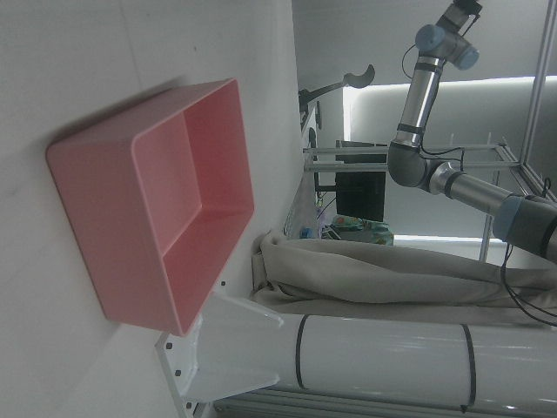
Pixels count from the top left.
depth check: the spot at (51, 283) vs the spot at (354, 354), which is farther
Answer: That's the spot at (354, 354).
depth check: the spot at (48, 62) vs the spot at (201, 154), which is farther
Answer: That's the spot at (201, 154).
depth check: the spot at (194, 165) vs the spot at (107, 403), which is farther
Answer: That's the spot at (194, 165).
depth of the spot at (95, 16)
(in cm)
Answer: The depth is 45.8 cm.
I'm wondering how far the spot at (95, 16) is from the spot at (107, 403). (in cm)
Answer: ~45.8 cm
